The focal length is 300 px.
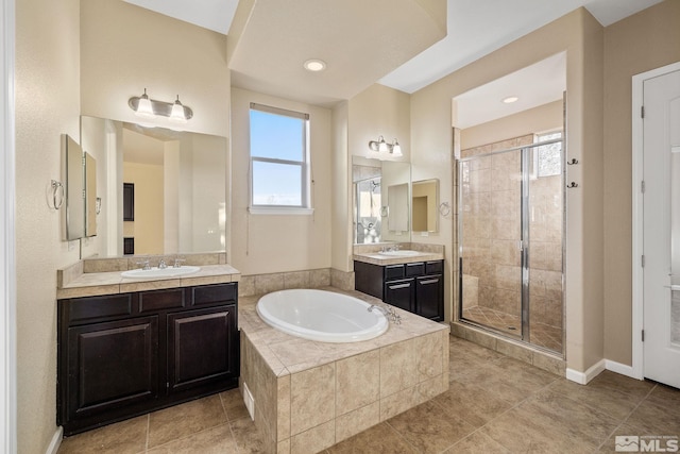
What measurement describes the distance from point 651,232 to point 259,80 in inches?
145

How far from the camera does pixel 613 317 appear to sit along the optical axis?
260 cm

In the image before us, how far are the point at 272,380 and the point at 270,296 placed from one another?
140cm

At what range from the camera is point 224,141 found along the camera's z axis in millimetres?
2746

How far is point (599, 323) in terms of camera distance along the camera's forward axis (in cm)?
261

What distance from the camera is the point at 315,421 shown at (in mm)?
1651

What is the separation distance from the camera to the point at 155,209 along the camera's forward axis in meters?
2.54

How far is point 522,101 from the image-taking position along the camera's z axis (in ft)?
11.7

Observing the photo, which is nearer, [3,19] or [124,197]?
[3,19]

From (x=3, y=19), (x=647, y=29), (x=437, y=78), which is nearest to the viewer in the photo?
(x=3, y=19)

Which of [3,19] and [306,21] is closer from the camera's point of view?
[3,19]

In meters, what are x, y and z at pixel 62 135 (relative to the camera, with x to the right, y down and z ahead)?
(-1.72, -0.57, 1.83)

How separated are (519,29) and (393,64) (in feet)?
4.01

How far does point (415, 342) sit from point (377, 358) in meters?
0.34

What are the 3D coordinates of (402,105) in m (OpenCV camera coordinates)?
(0.83, -1.62, 3.95)

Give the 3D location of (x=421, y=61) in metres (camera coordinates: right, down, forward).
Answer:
(0.88, -1.80, 3.20)

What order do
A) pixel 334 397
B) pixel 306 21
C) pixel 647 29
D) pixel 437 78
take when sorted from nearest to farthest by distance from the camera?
pixel 334 397
pixel 306 21
pixel 647 29
pixel 437 78

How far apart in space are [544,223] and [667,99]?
1.28 meters

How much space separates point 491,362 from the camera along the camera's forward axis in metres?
2.79

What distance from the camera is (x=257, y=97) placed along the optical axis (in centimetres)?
323

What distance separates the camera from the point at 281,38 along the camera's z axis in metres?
2.22

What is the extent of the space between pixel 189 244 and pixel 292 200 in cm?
126

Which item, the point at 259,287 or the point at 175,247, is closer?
the point at 175,247
